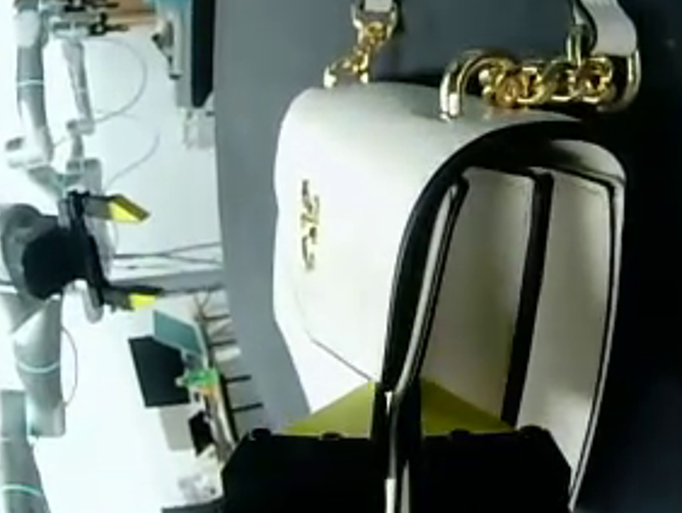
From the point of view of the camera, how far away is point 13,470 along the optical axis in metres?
0.752

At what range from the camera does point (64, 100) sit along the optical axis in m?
2.191

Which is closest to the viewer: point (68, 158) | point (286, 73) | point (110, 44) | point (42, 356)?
point (286, 73)

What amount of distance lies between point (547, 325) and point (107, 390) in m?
3.810

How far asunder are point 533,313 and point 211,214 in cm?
332.1

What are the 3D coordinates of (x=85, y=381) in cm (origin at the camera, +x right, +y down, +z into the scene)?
(-183.5, 93.5, 328.7)

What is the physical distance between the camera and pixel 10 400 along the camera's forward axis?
2.737ft

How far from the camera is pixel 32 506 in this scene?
2.404ft

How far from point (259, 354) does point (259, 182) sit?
279 mm

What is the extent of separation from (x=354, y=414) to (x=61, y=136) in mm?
2519

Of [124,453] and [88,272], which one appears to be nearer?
[88,272]

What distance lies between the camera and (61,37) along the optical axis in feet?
6.506

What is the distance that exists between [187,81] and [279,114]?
1.185m

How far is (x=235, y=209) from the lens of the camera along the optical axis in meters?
0.768

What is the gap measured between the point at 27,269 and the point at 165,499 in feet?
13.245

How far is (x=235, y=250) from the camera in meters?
0.813

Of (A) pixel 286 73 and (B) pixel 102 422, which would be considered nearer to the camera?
(A) pixel 286 73

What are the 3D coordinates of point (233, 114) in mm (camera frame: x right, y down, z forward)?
(-161, -204, 721)

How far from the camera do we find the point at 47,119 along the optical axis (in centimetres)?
133.0

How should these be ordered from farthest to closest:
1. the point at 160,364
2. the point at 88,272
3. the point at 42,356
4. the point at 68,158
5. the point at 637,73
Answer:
the point at 160,364, the point at 68,158, the point at 42,356, the point at 88,272, the point at 637,73

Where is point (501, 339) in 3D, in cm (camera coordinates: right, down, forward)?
(4.2, 2.3, 12.9)

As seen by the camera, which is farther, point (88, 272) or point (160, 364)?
point (160, 364)

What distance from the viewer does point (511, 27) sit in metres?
0.159
